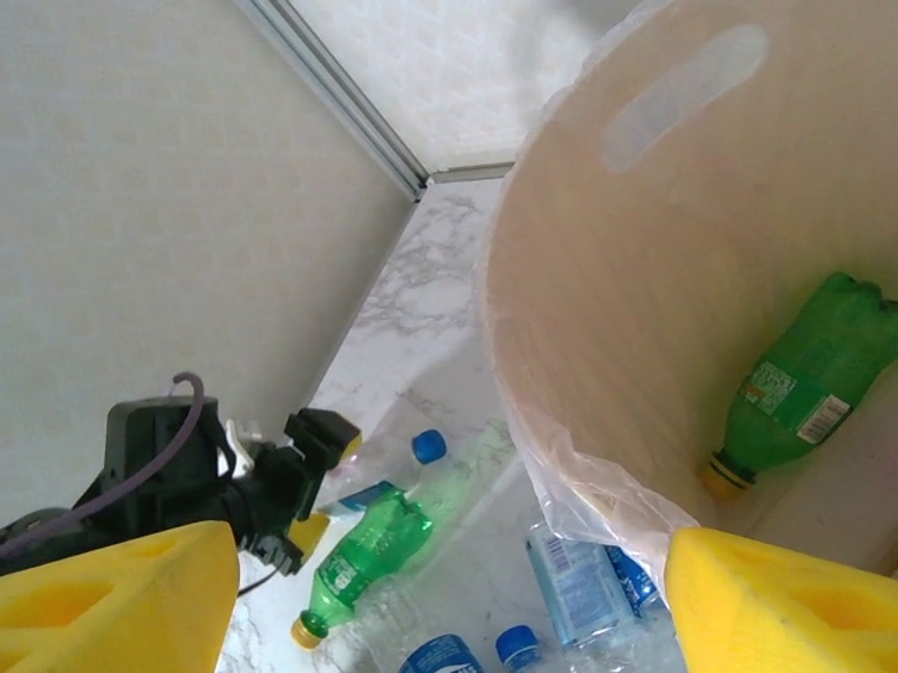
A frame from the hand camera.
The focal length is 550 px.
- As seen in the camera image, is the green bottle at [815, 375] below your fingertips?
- Nope.
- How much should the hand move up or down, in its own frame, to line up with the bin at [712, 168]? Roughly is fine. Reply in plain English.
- The up/down offset of the bin at [712, 168] from the tool axis, in the end effector's frame, is 3 cm up.
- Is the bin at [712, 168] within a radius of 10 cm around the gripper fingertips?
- Nope
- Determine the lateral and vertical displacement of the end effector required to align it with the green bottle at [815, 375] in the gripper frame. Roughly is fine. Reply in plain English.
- To line the gripper up with the green bottle at [815, 375] in its own frame, it should move 22 cm to the right and 9 cm down.
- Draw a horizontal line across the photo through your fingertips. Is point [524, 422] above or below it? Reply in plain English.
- Point [524, 422] appears above the fingertips in the photo.
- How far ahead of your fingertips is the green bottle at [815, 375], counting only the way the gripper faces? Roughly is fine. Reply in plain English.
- 23 cm in the pointing direction.
